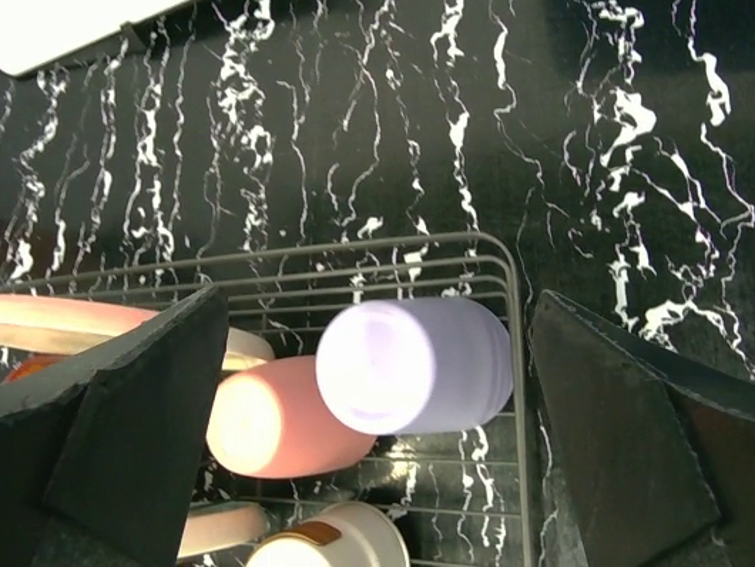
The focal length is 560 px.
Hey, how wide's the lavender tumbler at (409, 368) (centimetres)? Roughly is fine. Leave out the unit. 6
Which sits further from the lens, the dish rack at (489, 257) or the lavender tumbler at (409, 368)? dish rack
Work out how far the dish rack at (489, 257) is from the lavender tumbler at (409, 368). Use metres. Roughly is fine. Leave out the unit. 0.17
